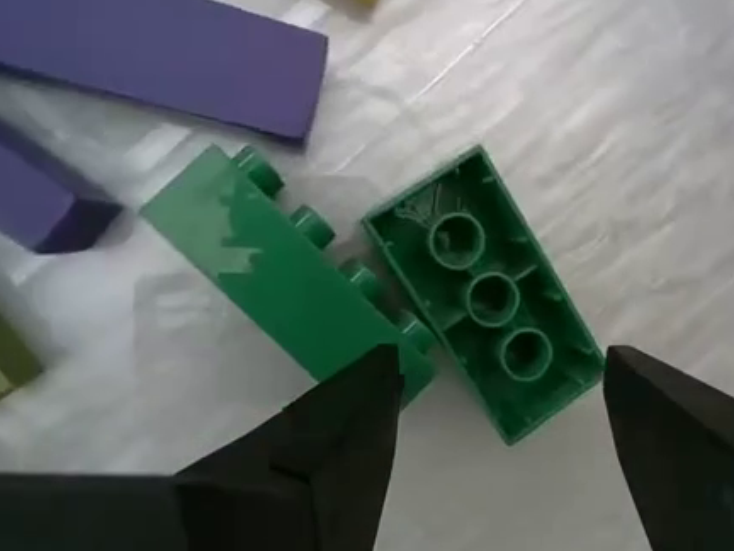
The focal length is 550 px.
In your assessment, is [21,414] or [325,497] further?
[21,414]

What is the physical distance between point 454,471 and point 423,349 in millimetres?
53

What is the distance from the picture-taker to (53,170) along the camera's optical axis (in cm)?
12.4

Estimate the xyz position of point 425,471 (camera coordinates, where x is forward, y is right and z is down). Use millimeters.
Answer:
(152, 17, 55)

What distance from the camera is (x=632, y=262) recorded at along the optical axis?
0.152 m

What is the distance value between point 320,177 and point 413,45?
42 mm

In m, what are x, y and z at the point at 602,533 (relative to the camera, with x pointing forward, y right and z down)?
(0.160, 0.072, 0.079)

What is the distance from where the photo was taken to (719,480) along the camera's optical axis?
0.197 feet

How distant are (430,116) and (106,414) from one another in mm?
110

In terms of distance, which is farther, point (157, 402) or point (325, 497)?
point (157, 402)

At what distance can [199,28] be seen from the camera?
0.401 ft

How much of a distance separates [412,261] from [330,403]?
56 mm

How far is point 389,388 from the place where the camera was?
0.314 ft

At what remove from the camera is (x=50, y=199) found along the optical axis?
11.7 centimetres

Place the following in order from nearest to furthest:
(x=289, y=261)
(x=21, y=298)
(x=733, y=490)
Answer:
1. (x=733, y=490)
2. (x=289, y=261)
3. (x=21, y=298)

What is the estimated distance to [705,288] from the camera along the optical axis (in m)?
0.155

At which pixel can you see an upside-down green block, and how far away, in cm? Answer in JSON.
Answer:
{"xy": [483, 298], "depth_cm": 13.0}

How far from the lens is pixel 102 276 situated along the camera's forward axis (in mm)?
140
